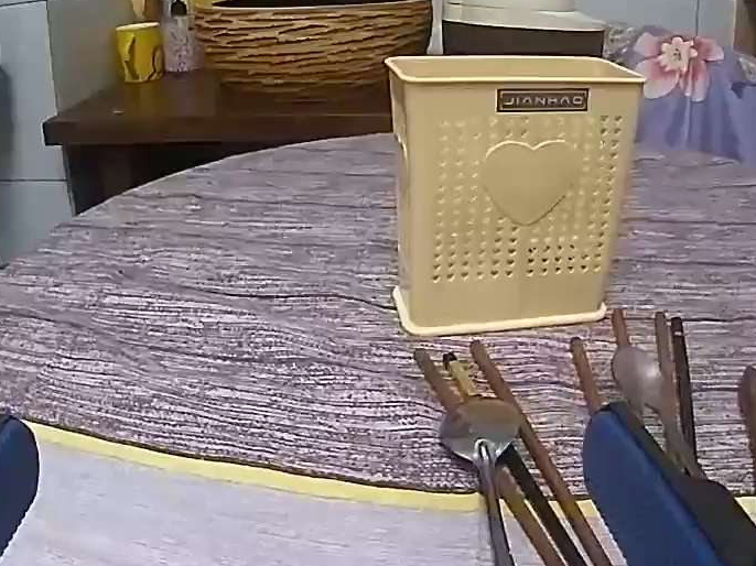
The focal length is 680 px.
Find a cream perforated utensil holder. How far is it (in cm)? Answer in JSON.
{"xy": [515, 154], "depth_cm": 35.0}
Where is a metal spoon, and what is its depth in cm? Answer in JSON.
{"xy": [477, 433], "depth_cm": 28.8}
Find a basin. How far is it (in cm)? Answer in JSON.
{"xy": [269, 40], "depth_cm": 92.2}
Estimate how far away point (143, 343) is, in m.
0.392
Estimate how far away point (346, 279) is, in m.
0.459
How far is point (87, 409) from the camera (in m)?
0.336
